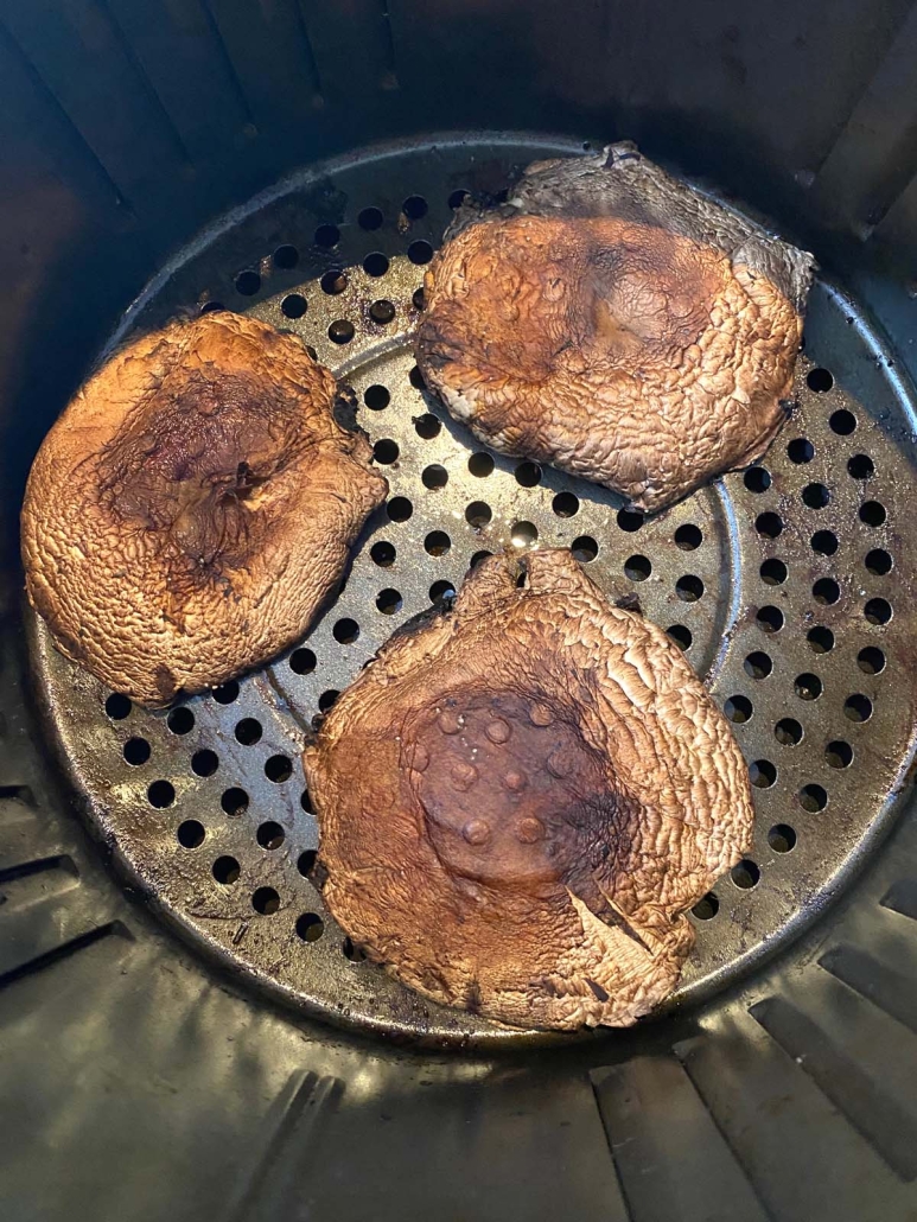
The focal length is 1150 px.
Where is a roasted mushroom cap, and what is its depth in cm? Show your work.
Position in the image: (528, 801)
Endpoints: (514, 562), (540, 1024)
Size in pixels = sqrt((540 - 514)**2 + (1024 - 562)**2) = 463 px
Real size ~ 9.7 cm
Distance = focal length * real size / size in pixels = 1150 * 9.7 / 463 = 24.1 cm
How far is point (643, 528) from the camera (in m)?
0.279
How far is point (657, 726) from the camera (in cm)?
23.9
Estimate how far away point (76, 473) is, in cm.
25.1
